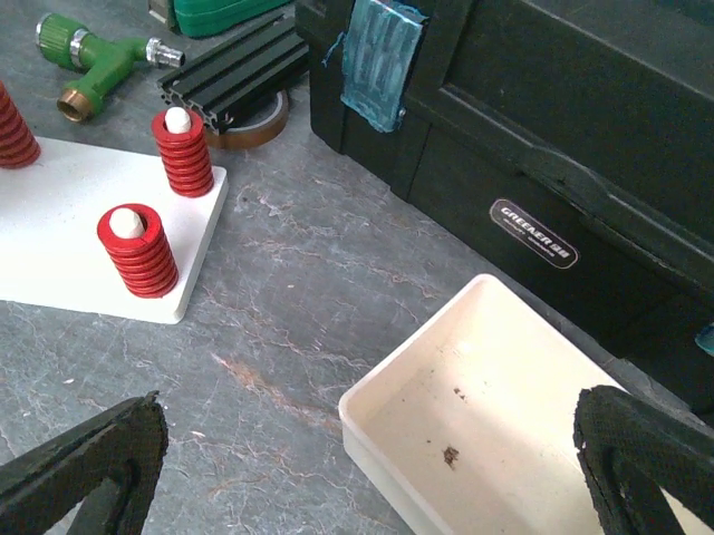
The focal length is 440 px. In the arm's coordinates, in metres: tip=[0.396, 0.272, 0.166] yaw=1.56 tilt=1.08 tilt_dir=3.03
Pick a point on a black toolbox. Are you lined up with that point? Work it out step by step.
Black toolbox: at (553, 138)
Where the gripper would land if lowered vertically: (306, 498)
Gap right in the picture ≈ 0.107 m
Gap up in the picture ≈ 0.151 m
Picture right, in the arm's axes = (cos(yaw), sin(yaw)) = (cos(1.56), sin(1.56)) = (0.011, 1.000)
Picture up, in the arm's axes = (-sin(yaw), cos(yaw)) = (-1.000, 0.011)
Move = gap right · picture right + gap up · picture up = 0.107 · (0.011, 1.000) + 0.151 · (-1.000, 0.011) = (-0.150, 0.109) m
Target = tip + move = (0.396, 0.272) + (-0.150, 0.109) = (0.246, 0.381) m
Length of the move = √((-0.150)² + 0.109²) = 0.185 m
Lined up (within 0.02 m)? 0.185 ≥ 0.02, so no
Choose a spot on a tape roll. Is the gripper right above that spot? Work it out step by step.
Tape roll: at (251, 136)
Where the gripper would land if lowered vertically: (306, 498)
Gap right in the picture ≈ -0.061 m
Gap up in the picture ≈ 0.251 m
Picture right, in the arm's axes = (cos(yaw), sin(yaw)) = (cos(1.56), sin(1.56)) = (0.011, 1.000)
Picture up, in the arm's axes = (-sin(yaw), cos(yaw)) = (-1.000, 0.011)
Move = gap right · picture right + gap up · picture up = -0.061 · (0.011, 1.000) + 0.251 · (-1.000, 0.011) = (-0.252, -0.058) m
Target = tip + move = (0.396, 0.272) + (-0.252, -0.058) = (0.144, 0.214) m
Length of the move = √((-0.252)² + (-0.058)²) = 0.259 m
Lined up (within 0.02 m)? 0.259 ≥ 0.02, so no
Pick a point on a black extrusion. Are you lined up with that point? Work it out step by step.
Black extrusion: at (229, 80)
Where the gripper would land if lowered vertically: (306, 498)
Gap right in the picture ≈ -0.081 m
Gap up in the picture ≈ 0.280 m
Picture right, in the arm's axes = (cos(yaw), sin(yaw)) = (cos(1.56), sin(1.56)) = (0.011, 1.000)
Picture up, in the arm's axes = (-sin(yaw), cos(yaw)) = (-1.000, 0.011)
Move = gap right · picture right + gap up · picture up = -0.081 · (0.011, 1.000) + 0.280 · (-1.000, 0.011) = (-0.281, -0.078) m
Target = tip + move = (0.396, 0.272) + (-0.281, -0.078) = (0.115, 0.194) m
Length of the move = √((-0.281)² + (-0.078)²) = 0.292 m
Lined up (within 0.02 m)? 0.292 ≥ 0.02, so no
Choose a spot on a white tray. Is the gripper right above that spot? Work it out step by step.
White tray: at (486, 381)
Where the gripper would land if lowered vertically: (306, 498)
Gap right in the picture ≈ 0.106 m
Gap up in the picture ≈ 0.066 m
Picture right, in the arm's axes = (cos(yaw), sin(yaw)) = (cos(1.56), sin(1.56)) = (0.011, 1.000)
Picture up, in the arm's axes = (-sin(yaw), cos(yaw)) = (-1.000, 0.011)
Move = gap right · picture right + gap up · picture up = 0.106 · (0.011, 1.000) + 0.066 · (-1.000, 0.011) = (-0.065, 0.107) m
Target = tip + move = (0.396, 0.272) + (-0.065, 0.107) = (0.331, 0.379) m
Length of the move = √((-0.065)² + 0.107²) = 0.125 m
Lined up (within 0.02 m)? 0.125 ≥ 0.02, so no
